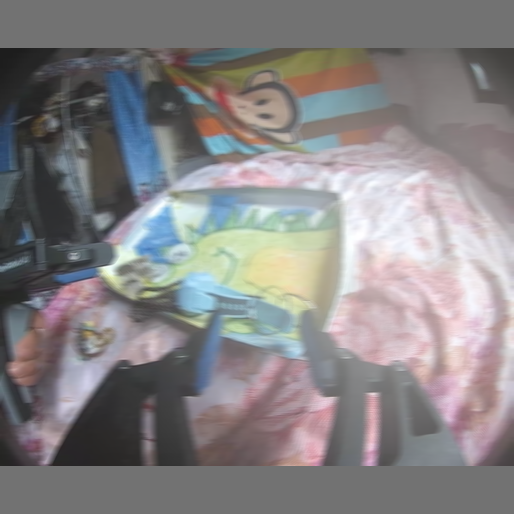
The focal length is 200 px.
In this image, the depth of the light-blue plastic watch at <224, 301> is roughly 17.5 centimeters.
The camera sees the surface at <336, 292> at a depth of 16.7 centimeters.
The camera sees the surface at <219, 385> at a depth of 15.9 centimeters.
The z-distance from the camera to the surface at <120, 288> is 25.8 centimeters.
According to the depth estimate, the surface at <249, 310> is 18.5 centimeters from the camera.
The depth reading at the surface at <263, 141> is 118.1 centimeters.
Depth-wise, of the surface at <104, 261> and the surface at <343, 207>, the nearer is the surface at <104, 261>.
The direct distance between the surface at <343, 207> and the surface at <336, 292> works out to 13.4 centimeters.
